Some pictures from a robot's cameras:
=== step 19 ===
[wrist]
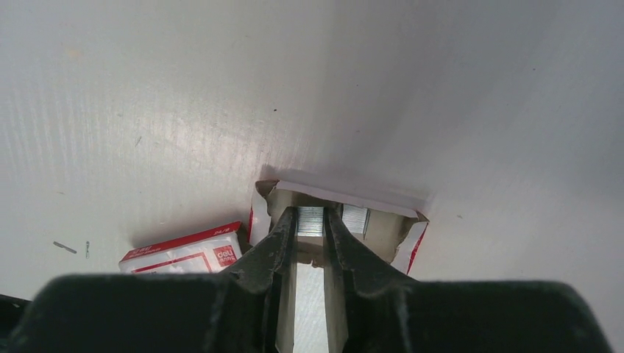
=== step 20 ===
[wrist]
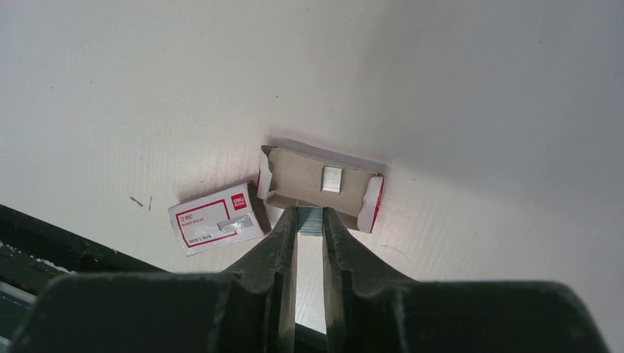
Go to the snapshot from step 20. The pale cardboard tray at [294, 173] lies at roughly 207 millimetres from the camera.
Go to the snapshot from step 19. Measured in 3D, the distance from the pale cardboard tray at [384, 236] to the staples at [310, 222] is 36 millimetres.
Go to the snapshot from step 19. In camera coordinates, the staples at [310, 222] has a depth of 147 millimetres.
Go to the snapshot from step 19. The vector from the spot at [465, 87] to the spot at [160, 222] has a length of 154 millimetres.
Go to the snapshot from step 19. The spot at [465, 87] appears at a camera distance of 121 millimetres.
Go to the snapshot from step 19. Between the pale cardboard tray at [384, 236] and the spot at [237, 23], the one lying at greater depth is the pale cardboard tray at [384, 236].
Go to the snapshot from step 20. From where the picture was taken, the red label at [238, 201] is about 209 millimetres away.
